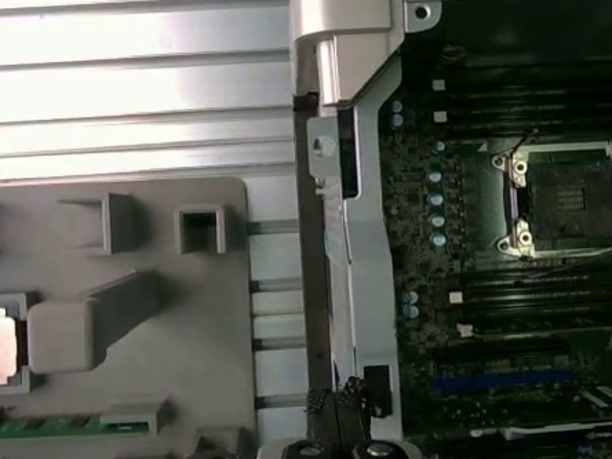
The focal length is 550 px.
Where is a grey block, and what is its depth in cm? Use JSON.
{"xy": [73, 334], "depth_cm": 22.9}
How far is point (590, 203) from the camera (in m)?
0.360
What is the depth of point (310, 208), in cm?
35.9
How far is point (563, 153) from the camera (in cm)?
36.1
